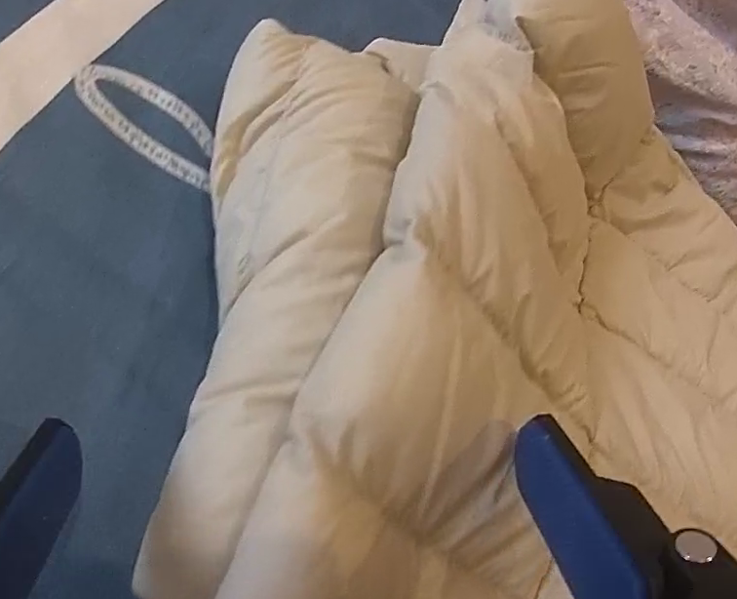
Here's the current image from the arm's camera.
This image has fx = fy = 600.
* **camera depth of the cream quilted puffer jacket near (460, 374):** 12.0 cm
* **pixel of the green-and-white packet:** not found
